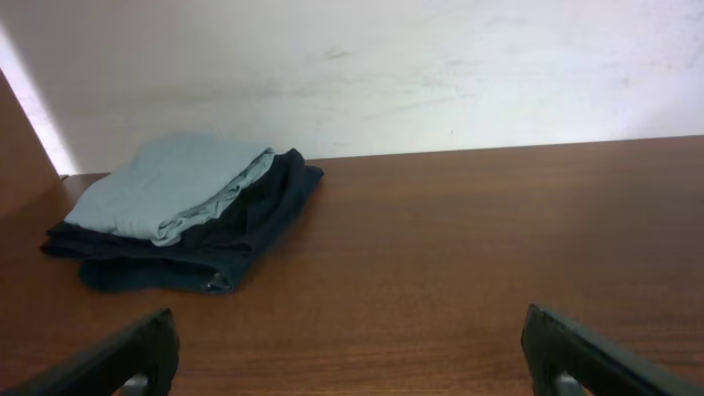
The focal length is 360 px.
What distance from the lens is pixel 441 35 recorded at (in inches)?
20.77

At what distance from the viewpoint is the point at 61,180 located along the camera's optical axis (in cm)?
64.1

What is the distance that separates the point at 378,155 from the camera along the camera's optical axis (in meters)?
0.622

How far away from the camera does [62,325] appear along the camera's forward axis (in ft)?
1.103

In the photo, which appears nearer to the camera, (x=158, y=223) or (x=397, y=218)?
(x=158, y=223)

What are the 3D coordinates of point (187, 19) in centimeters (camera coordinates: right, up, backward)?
(-24.5, 26.7, -52.6)

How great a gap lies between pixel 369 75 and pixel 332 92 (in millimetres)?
64

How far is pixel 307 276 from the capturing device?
370mm

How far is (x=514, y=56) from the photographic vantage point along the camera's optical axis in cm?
53.8

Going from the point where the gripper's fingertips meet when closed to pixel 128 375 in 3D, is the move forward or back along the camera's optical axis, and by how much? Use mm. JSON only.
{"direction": "back", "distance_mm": 21}

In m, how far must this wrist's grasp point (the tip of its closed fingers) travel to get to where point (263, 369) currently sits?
0.221

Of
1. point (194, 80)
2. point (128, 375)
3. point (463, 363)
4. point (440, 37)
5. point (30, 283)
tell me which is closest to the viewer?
point (128, 375)

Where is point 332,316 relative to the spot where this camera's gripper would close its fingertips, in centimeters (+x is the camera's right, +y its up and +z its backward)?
(-1.7, -7.2, -22.5)

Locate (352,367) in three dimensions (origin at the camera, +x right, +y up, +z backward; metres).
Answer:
(0.000, -0.130, -0.274)

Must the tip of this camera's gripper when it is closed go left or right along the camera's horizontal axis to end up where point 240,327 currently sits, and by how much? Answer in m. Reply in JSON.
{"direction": "left", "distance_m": 0.099}

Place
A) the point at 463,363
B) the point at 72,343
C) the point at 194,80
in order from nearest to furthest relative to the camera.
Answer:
the point at 463,363 → the point at 72,343 → the point at 194,80

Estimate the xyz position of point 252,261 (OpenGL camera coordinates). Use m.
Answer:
(-0.104, -0.065, -0.370)

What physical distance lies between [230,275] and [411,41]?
417 millimetres

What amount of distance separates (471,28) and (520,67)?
10.1 centimetres

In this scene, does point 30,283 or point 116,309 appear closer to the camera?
point 116,309

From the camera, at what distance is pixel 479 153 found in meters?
0.597

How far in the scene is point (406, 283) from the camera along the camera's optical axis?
349 millimetres

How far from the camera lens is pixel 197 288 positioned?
13.92 inches

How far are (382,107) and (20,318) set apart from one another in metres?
0.519

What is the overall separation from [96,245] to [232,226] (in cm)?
15.3

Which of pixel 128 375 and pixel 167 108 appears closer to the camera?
pixel 128 375

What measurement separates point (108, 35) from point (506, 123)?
2.113 ft
